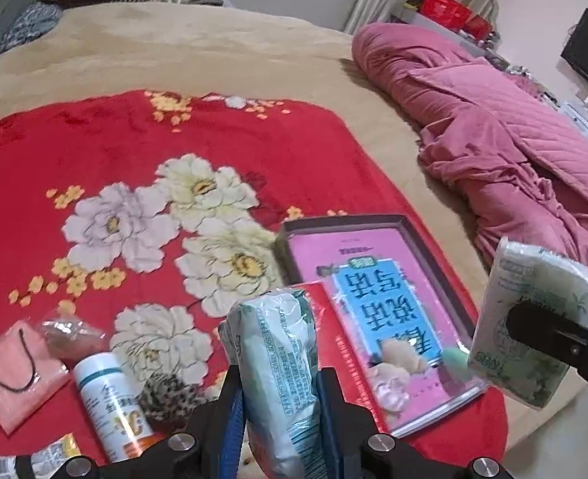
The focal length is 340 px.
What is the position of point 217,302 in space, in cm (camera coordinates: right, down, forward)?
(-8.9, 7.1, 38.6)

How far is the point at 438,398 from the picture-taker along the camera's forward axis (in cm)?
37.7

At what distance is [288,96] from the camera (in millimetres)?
832

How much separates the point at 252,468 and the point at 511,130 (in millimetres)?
960

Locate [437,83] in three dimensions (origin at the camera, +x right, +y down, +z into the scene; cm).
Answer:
(41.9, -47.3, 88.5)

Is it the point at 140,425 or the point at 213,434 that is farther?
the point at 140,425

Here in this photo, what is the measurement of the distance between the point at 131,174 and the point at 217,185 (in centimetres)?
13.8

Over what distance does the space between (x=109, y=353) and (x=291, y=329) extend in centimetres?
25.8

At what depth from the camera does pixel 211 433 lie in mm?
77

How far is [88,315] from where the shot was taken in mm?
329

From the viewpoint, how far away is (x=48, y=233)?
0.379 m

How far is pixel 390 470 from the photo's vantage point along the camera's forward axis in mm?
62

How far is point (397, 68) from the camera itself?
3.158 ft

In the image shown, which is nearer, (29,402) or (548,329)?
(548,329)

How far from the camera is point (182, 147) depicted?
0.556 m

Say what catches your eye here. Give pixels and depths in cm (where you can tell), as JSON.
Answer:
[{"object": "pink printed liner", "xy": [321, 252], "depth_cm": 48.3}, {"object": "orange label", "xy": [113, 408], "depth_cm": 24.0}, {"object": "white-and-green tissue pack", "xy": [534, 285], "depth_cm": 13.2}, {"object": "pale green plastic-wrapped tissue pack", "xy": [278, 386], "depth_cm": 9.6}, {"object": "red floral blanket", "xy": [113, 157], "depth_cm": 50.0}, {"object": "black cord", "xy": [34, 372]}]

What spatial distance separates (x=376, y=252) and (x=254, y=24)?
50.83 inches

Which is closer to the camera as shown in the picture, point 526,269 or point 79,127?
point 526,269
